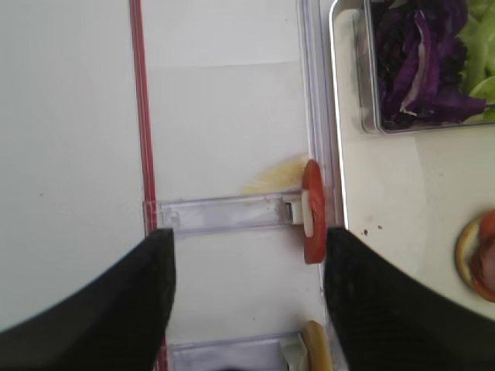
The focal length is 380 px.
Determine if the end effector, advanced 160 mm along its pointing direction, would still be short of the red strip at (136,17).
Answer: Yes
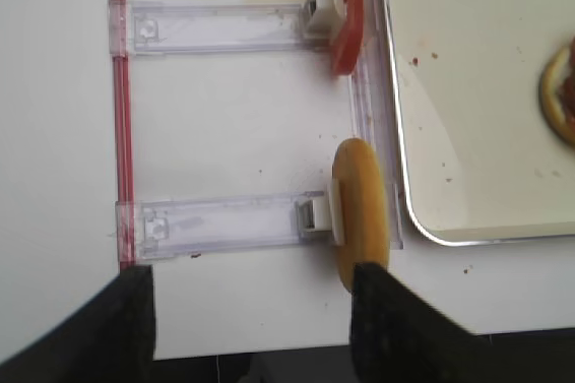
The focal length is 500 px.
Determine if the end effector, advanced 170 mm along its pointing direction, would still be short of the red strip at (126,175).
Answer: Yes
